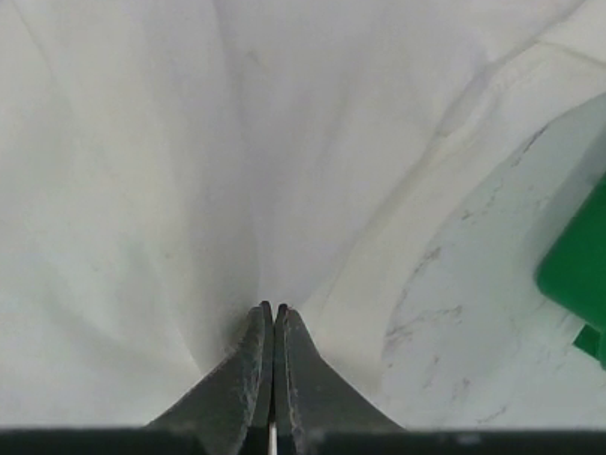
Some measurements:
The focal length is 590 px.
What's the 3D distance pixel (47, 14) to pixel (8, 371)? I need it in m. 0.110
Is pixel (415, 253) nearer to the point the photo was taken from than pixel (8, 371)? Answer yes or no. No.
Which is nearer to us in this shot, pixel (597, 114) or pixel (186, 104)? pixel (186, 104)
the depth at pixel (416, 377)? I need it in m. 0.251
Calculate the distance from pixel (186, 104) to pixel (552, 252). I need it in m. 0.171
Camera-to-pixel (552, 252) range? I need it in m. 0.255
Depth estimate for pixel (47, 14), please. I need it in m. 0.154
